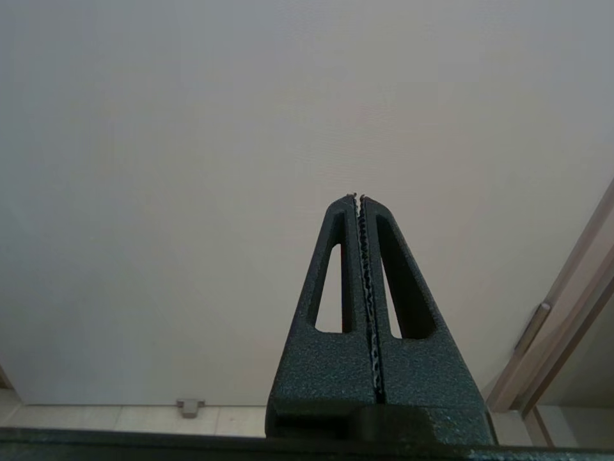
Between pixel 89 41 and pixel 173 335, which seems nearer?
pixel 89 41

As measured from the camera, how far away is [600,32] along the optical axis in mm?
406

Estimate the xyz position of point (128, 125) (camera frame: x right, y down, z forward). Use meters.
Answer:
(-0.202, -0.118, 0.471)

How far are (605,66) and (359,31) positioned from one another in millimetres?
265

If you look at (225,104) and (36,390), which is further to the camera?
(36,390)

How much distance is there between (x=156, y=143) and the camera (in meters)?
0.483

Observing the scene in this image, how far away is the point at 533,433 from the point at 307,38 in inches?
31.71

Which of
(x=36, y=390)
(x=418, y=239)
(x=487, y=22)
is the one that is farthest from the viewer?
(x=36, y=390)

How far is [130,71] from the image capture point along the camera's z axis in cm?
43.6

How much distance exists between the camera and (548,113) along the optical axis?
456 millimetres

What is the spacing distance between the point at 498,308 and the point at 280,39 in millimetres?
512

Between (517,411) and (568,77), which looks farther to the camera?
(517,411)

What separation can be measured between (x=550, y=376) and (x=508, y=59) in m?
0.564

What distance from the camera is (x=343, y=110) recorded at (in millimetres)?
458

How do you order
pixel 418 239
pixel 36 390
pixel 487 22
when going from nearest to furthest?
pixel 487 22 < pixel 418 239 < pixel 36 390

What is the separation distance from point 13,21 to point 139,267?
1.056 ft

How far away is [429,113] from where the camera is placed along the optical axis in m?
0.459

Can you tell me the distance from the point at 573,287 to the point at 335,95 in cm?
45.5

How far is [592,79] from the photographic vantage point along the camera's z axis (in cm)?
43.3

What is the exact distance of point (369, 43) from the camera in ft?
1.370

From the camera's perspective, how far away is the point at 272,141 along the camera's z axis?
1.576 ft

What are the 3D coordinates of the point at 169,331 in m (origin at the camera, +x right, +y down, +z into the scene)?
(-0.223, 0.164, 0.674)

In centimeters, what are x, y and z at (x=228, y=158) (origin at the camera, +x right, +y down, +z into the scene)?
(-9.4, -8.5, 49.4)
